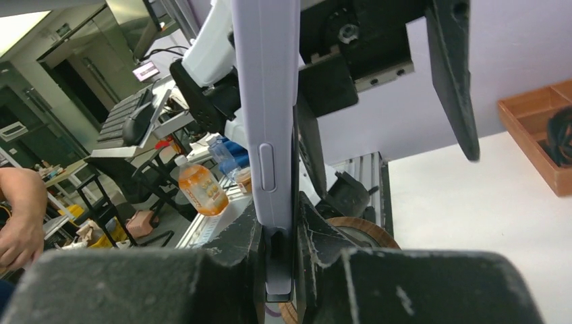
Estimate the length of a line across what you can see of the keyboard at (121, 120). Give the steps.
Real size ≈ 17.3 cm
Endpoints: (104, 148), (140, 91)
Size in the image = √((140 − 104)² + (148 − 91)²) = 67 px
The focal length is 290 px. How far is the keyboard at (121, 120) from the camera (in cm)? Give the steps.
Distance from the camera = focal length × real size ÷ size in the image = 290 × 17.3 ÷ 67 = 74.9 cm
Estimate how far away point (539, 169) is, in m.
0.47
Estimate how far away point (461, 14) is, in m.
0.15
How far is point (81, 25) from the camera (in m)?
4.21
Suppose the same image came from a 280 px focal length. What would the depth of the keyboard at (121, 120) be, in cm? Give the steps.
Distance from the camera = focal length × real size ÷ size in the image = 280 × 17.3 ÷ 67 = 72.3 cm
